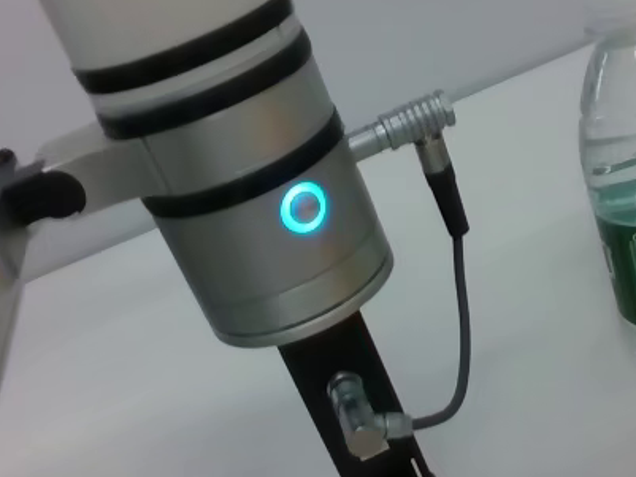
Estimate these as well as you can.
How much distance separates the camera from the spot at pixel 294,254? [centimetres] Format: JSON
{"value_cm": 25.2}
need distance the spot at pixel 205,22 to the spot at pixel 227,119
[centimetres] Format: JSON
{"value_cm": 2.3}
Distance from the spot at pixel 279,203 to the spot at pixel 243,200? [centimetres] Format: JSON
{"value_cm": 0.9}
What is the distance between the camera and the spot at pixel 2,87? [centimetres] Format: JSON
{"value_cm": 73.7}
The spot at pixel 243,200: less than 40 centimetres from camera? Format: JSON
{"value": true}
What is the distance between the spot at pixel 294,254 and the spot at pixel 311,27, measured point to point? [centimetres] Format: JSON
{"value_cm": 55.3}
